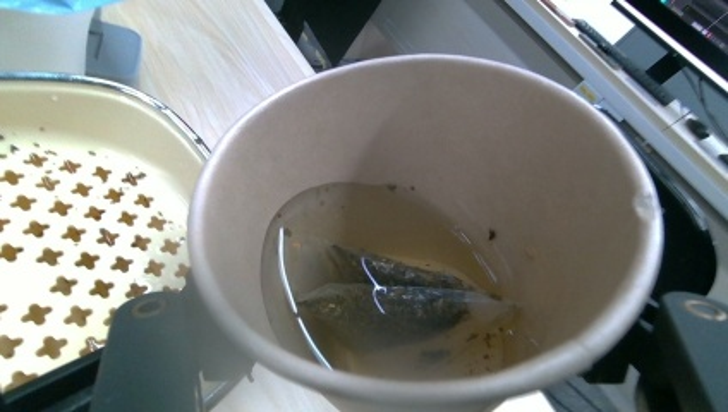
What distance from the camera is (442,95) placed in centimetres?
10.3

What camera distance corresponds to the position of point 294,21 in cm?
161.8

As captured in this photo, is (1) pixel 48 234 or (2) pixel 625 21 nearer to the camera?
(1) pixel 48 234

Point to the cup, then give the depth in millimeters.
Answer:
(479,129), 104 millimeters

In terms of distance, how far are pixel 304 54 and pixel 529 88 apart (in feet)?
5.894

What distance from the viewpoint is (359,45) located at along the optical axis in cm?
191.5

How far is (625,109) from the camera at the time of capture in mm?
1202

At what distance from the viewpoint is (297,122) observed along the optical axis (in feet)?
0.319

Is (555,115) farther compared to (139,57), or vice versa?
(139,57)

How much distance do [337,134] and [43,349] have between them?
115mm

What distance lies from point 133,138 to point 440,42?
5.223 feet

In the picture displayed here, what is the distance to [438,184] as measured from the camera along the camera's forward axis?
12.9 centimetres

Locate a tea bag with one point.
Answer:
(395, 301)

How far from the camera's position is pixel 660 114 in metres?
1.180

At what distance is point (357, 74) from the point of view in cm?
9.8

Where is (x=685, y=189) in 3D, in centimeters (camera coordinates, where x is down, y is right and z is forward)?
(-5.0, 103.0, 118.1)

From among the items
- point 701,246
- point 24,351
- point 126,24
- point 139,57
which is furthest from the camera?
point 701,246

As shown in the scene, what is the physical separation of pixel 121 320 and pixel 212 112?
32.9cm

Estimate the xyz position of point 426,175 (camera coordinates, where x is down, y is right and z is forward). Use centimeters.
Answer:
(-1.0, 2.2, 12.8)
